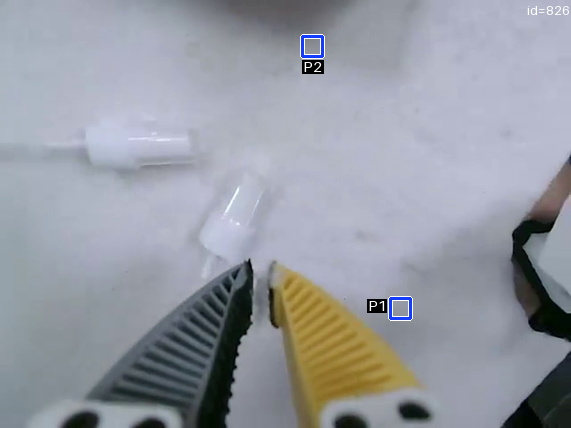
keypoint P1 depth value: 24.3 centimetres.
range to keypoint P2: 18.2 centimetres.
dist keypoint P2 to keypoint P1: 15.7 centimetres.
